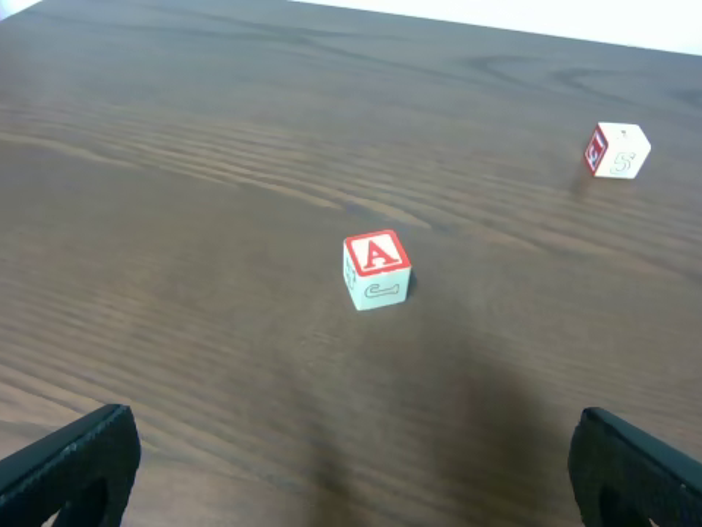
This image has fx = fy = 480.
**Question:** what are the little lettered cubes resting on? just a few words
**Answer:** a dark wooden surface

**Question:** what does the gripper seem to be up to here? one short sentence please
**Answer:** it seems to be reaching toward a small object on the table, maybe to pick it up.

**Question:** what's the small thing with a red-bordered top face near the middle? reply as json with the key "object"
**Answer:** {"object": "letter block"}

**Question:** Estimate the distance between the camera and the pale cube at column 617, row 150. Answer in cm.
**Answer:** 33.6 cm

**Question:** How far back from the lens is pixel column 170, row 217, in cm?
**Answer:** 31.5 cm

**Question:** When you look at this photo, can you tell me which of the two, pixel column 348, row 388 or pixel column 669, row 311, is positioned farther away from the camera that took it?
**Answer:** pixel column 669, row 311

